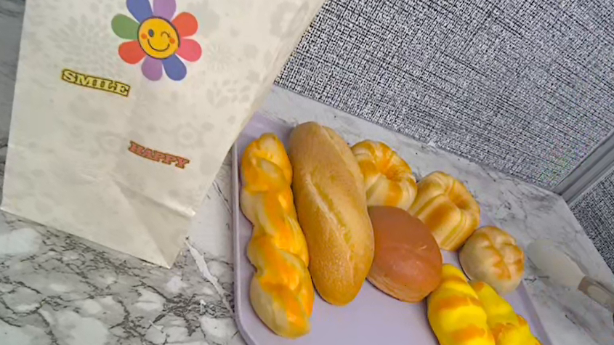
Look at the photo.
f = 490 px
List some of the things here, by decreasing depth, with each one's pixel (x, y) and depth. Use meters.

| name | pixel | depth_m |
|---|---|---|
| round pastry bread | [442, 201] | 0.548 |
| round pastry bread | [490, 256] | 0.538 |
| round pastry bread | [389, 181] | 0.507 |
| round brown bun | [406, 266] | 0.445 |
| yellow bread roll | [329, 190] | 0.433 |
| yellow bread roll | [280, 290] | 0.355 |

